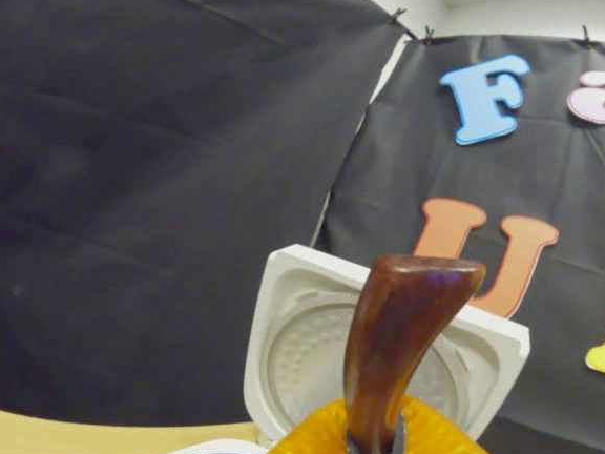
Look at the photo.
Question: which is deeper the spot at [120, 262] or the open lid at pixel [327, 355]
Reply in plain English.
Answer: Looks like the spot at [120, 262].

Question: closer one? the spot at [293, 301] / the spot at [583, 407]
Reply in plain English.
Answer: The spot at [293, 301], by the look of it.

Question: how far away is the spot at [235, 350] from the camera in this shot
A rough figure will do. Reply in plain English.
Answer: It's about 78 cm away.

